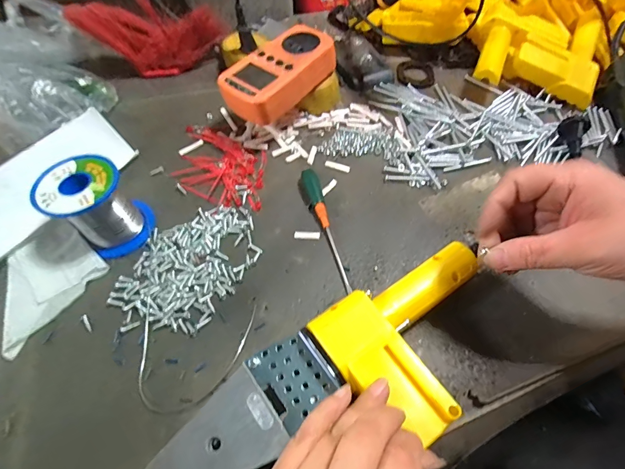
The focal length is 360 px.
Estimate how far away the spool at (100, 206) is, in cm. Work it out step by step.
Opposite edges: (48, 168), (148, 240)
Real span: about 10.9 cm
Span in the image = sqrt((148 - 48)^2 + (240 - 168)^2) = 123 px
Distance = focal length * real span / span in the image = 360 * 10.9 / 123 = 31.9 cm
